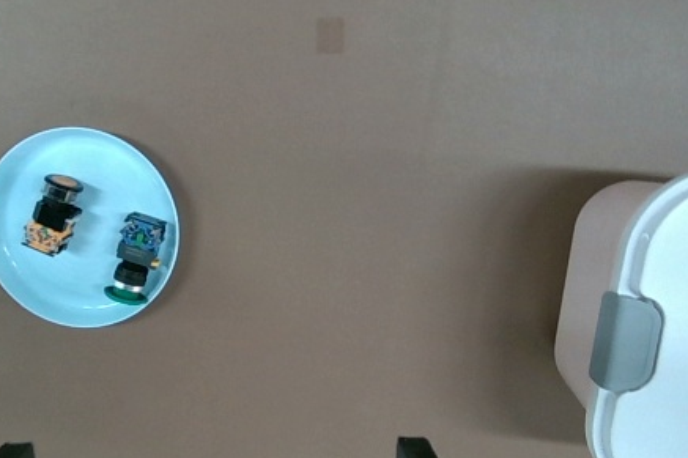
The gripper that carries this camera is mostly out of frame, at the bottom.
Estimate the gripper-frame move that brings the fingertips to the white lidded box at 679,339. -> right: 0.281m, down: 0.034m, forward: 0.224m
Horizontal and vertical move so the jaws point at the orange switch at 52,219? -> left: 0.171m, up: 0.030m
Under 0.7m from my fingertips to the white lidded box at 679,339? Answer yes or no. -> yes
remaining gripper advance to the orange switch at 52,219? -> about 0.376m
